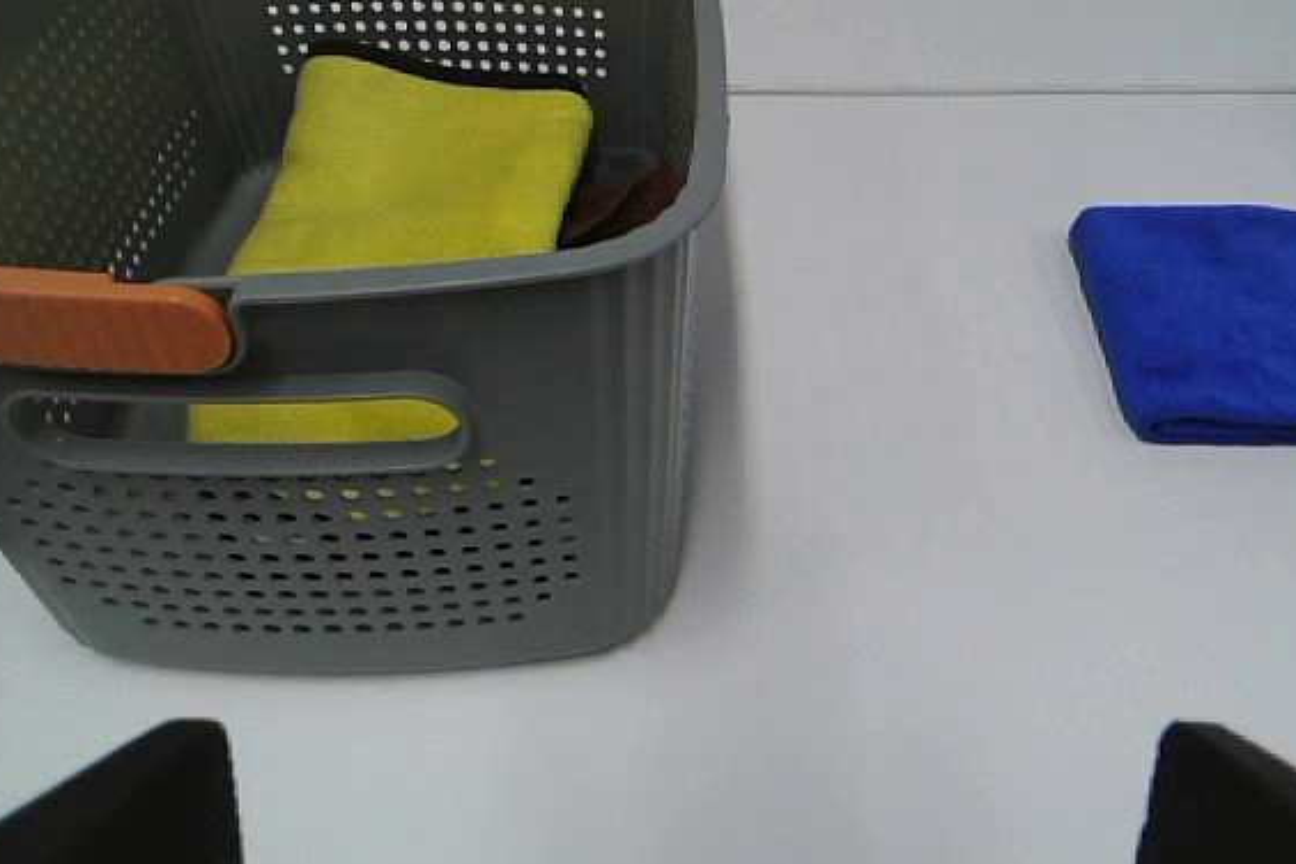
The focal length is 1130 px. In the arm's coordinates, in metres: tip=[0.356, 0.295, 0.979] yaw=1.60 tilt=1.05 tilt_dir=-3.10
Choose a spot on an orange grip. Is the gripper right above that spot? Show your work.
Orange grip: pixel (93, 322)
Where the gripper would land: below the picture
Offset right in the picture: about -0.133 m
Offset up in the picture: about 0.139 m
Picture right, in the arm's axes = (cos(yaw), sin(yaw)) = (cos(1.60), sin(1.60)) = (-0.029, 1.000)
Picture up, in the arm's axes = (-sin(yaw), cos(yaw)) = (-1.000, -0.029)
Move = offset right * picture right + offset up * picture up = -0.133 * (-0.029, 1.000) + 0.139 * (-1.000, -0.029) = (-0.135, -0.137) m
Target = tip + move = (0.356, 0.295) + (-0.135, -0.137) = (0.221, 0.158) m
Length of the move = sqrt((-0.135)^2 + (-0.137)^2) = 0.192 m
Lined up (within 0.02 m)? 0.192 >= 0.02, so no
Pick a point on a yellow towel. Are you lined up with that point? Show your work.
Yellow towel: pixel (414, 187)
Where the gripper would land: below the picture
Offset right in the picture: about -0.125 m
Offset up in the picture: about 0.384 m
Picture right, in the arm's axes = (cos(yaw), sin(yaw)) = (cos(1.60), sin(1.60)) = (-0.029, 1.000)
Picture up, in the arm's axes = (-sin(yaw), cos(yaw)) = (-1.000, -0.029)
Move = offset right * picture right + offset up * picture up = -0.125 * (-0.029, 1.000) + 0.384 * (-1.000, -0.029) = (-0.380, -0.136) m
Target = tip + move = (0.356, 0.295) + (-0.380, -0.136) = (-0.024, 0.159) m
Length of the move = sqrt((-0.380)^2 + (-0.136)^2) = 0.404 m
Lined up (within 0.02 m)? 0.404 >= 0.02, so no
